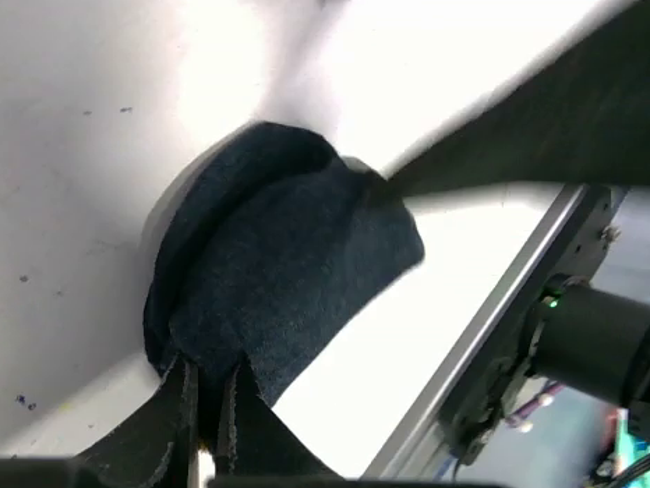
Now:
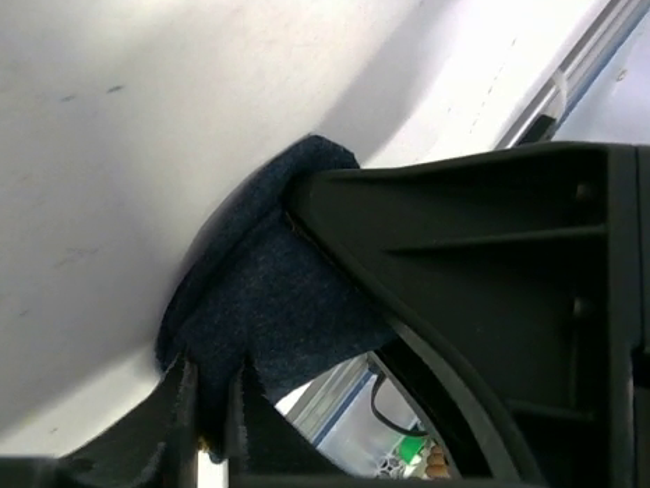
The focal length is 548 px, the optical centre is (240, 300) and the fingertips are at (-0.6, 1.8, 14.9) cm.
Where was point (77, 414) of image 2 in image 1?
[113, 413]
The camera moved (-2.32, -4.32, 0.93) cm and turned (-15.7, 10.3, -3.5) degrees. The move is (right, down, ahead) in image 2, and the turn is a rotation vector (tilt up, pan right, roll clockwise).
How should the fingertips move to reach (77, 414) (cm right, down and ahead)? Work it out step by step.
Match in image 1: (113, 413)
Lens distortion: small
With the camera's turn undone = (113, 413) rotated by (15.7, -10.3, 3.5) degrees = (4, 252)
Parallax in y = 252 − 414 = -162 px
Pixels from centre = 252 − 300 = -48 px
Depth = (focal length × move down − pixels from centre × move ahead) ÷ parallax = (548 × (-4.32) − (-48) × 0.93) ÷ (-162) = (-2367.36 − (-44.64)) ÷ (-162) = -2322.72 ÷ (-162) = 14.3 cm
Right of the camera = (x − centre x) × depth ÷ focal length = (77 − 240) × 14.3 ÷ 548 = -4.3 cm
Down from the camera = (y − centre y) × depth ÷ focal length = (414 − 300) × 14.3 ÷ 548 = 3.0 cm
From the fingertips = (right, down, depth) − fingertips = (-4.3, 3.0, 14.3) − (-0.6, 1.8, 14.9) = (-3.7, 1.2, -0.6) cm
Between the fingers? maybe
